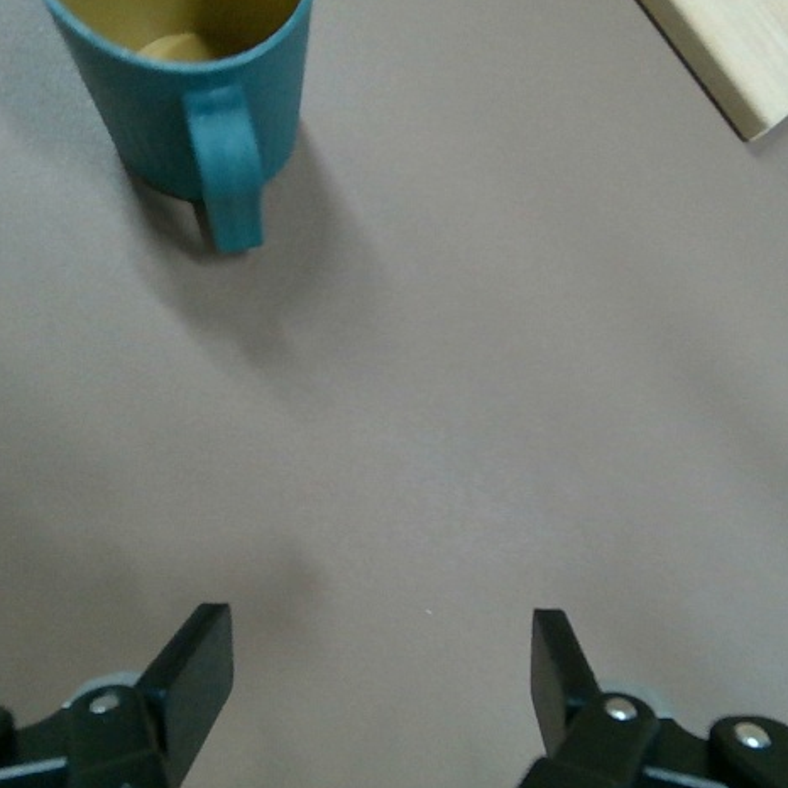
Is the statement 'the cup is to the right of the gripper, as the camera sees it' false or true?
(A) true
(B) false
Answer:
(B) false
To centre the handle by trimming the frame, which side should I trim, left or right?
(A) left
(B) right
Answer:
(B) right
